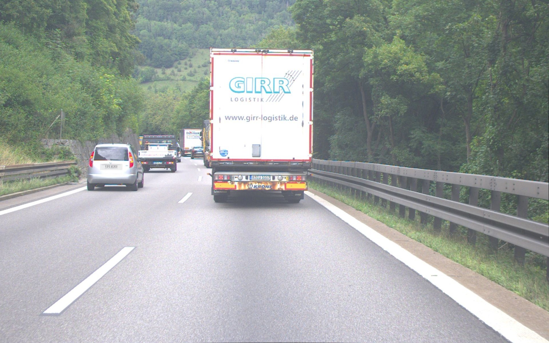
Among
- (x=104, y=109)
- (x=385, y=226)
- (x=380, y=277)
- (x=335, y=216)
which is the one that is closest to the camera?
(x=380, y=277)

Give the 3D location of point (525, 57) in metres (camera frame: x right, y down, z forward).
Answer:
(8.02, -3.49, 31.12)

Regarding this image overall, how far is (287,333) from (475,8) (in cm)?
2800

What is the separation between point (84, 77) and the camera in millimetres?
48970

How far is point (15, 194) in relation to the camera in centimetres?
2740

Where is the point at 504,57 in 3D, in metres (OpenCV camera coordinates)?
(6.87, -3.25, 28.99)

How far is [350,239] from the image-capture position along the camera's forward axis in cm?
1622

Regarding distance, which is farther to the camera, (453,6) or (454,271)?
(453,6)

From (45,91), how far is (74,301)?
1312 inches

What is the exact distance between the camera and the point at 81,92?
45241 mm

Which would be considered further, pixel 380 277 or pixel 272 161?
pixel 272 161

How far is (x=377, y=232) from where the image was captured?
57.6ft

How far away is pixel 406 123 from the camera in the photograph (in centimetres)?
4921

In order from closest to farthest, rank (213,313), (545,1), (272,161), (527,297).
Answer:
(213,313)
(527,297)
(272,161)
(545,1)

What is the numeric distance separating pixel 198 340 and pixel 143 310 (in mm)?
1562

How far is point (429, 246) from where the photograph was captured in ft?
50.3

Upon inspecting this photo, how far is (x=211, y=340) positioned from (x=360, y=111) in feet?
195

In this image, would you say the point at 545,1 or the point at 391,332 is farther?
the point at 545,1

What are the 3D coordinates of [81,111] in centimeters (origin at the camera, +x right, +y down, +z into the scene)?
(-844, -248, 4315)

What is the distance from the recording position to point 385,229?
59.6 ft

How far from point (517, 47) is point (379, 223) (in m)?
11.6

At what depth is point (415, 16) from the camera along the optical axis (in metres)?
37.1

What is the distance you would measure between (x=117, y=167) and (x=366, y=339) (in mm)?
24730
